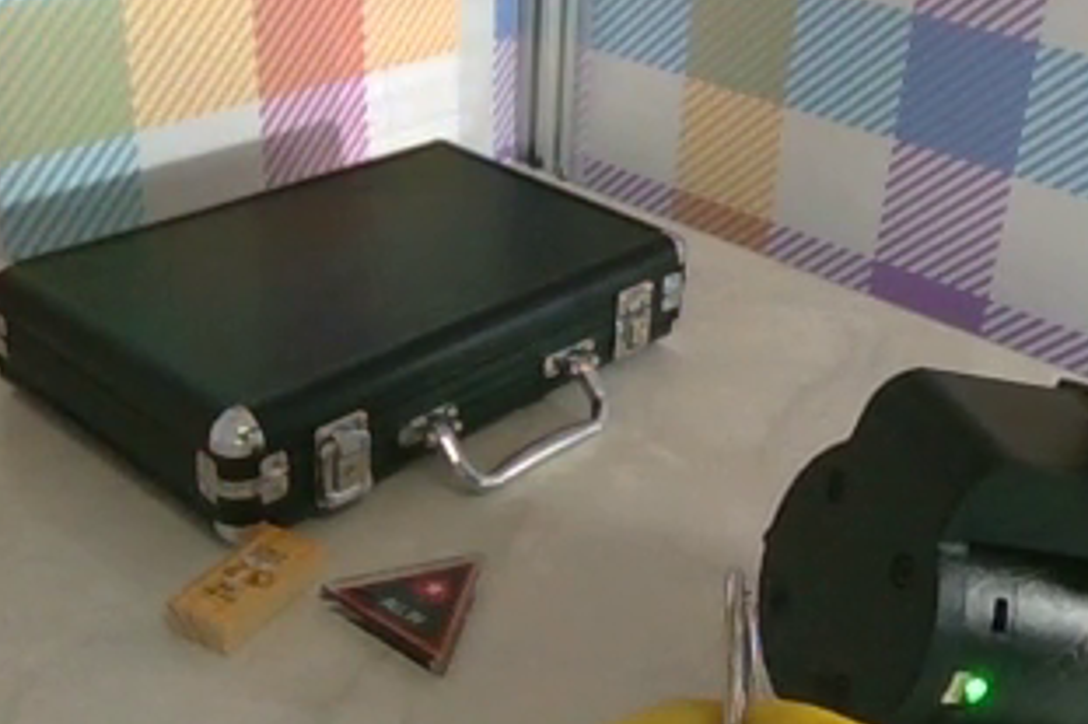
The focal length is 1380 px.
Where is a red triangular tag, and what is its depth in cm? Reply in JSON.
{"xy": [411, 606], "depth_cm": 55.2}
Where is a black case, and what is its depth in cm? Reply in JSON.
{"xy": [288, 344], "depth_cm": 61.2}
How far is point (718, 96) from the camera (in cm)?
100.6
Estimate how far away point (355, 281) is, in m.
0.674
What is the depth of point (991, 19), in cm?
86.6
